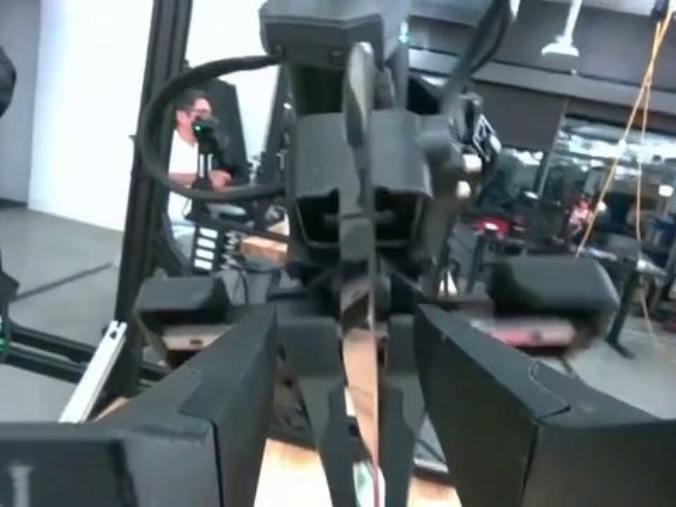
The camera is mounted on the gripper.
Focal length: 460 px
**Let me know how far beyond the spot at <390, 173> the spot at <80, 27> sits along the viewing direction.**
4.02 m

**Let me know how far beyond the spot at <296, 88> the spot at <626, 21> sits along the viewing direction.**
3.72 m

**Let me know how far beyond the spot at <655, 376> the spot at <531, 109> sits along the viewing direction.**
0.66 m

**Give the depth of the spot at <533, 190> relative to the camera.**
4.31 m

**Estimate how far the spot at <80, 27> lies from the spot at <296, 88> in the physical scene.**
5.10 m

